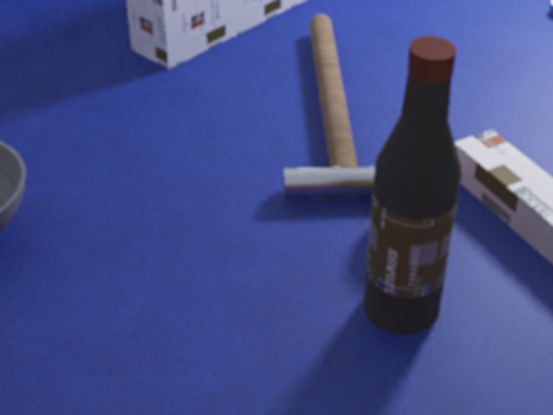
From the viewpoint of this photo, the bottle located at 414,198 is 24.4 inches away.
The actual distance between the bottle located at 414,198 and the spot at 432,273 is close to 2.9 inches.
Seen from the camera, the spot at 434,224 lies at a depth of 25.1 inches.
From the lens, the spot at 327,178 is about 32.1 inches away.
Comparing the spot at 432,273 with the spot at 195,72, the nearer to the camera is the spot at 432,273.
